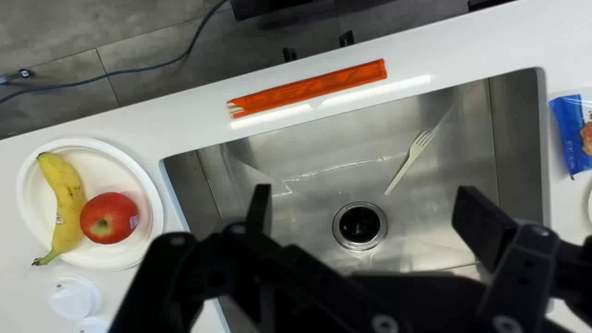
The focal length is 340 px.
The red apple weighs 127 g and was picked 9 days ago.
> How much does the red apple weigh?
127 g
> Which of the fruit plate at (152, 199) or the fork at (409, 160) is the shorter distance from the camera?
That's the fruit plate.
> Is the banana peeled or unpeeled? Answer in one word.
Unpeeled
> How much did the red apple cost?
The photo doesn't show what the apple cost, so I can't tell.
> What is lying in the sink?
A pale fork
